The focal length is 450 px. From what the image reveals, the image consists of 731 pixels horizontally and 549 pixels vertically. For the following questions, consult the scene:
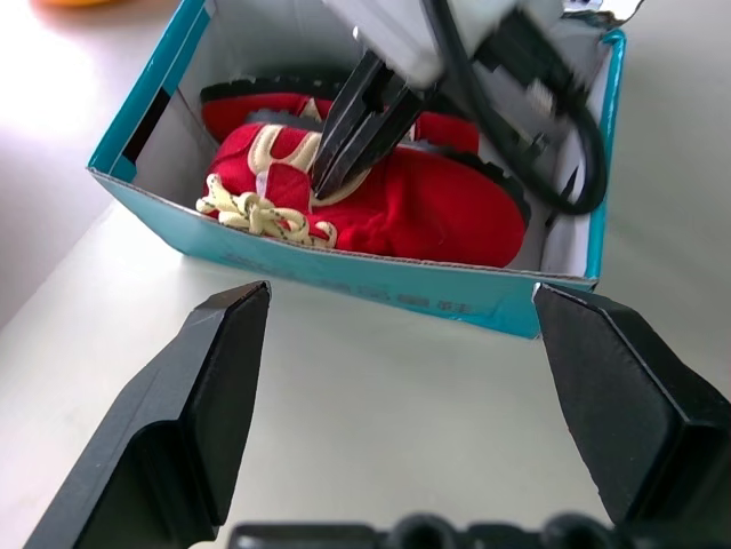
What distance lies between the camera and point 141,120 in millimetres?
214

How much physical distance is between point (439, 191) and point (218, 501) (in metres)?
0.17

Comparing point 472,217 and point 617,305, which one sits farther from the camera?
point 472,217

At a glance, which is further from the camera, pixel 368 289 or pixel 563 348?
pixel 368 289

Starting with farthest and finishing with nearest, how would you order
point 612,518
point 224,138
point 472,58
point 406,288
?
1. point 224,138
2. point 406,288
3. point 472,58
4. point 612,518

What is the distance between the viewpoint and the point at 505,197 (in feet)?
0.69

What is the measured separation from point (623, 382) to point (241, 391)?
6.3cm

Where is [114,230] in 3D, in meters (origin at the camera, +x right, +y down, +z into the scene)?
(-0.148, -0.027, 0.264)

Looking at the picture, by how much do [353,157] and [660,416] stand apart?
0.16m

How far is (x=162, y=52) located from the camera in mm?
216

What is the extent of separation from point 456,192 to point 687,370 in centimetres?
15.4

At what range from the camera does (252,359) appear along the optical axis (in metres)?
0.09

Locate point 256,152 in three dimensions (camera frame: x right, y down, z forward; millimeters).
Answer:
(-55, -62, 226)

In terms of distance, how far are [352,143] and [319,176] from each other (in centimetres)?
2.9

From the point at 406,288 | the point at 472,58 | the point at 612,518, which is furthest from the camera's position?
the point at 406,288

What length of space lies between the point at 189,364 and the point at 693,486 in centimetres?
7.4

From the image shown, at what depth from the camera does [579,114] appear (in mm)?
138

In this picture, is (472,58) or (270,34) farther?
(270,34)

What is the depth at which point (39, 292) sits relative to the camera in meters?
0.25

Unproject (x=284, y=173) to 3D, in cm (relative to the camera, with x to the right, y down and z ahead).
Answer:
(-4.0, -5.1, 22.2)

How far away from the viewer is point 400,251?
0.21 meters

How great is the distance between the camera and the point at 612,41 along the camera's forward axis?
199mm

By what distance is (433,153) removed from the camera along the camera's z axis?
0.703 ft
